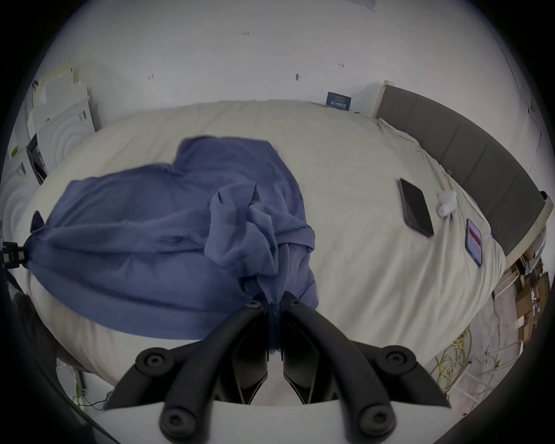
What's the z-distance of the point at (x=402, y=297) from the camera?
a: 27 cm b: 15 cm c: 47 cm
b
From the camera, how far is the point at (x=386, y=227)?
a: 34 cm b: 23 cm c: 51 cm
b
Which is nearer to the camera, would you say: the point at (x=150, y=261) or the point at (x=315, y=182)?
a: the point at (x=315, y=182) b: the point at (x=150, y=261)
b
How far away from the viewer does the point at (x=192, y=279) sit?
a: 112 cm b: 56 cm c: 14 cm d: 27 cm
c
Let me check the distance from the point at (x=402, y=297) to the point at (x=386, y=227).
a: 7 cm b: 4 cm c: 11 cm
c
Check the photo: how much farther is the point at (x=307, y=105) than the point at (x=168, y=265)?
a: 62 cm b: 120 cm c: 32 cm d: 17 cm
a
